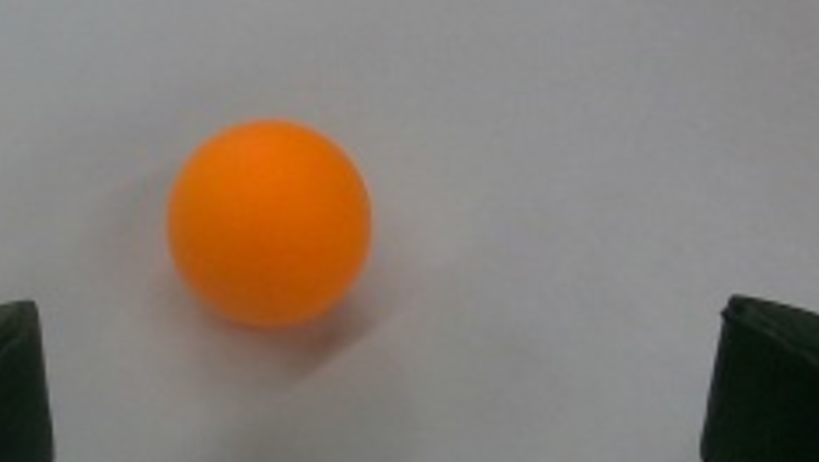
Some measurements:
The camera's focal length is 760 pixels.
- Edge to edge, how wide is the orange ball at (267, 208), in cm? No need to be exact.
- Maybe 4cm.
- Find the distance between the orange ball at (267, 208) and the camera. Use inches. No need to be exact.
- Its depth is about 5in.
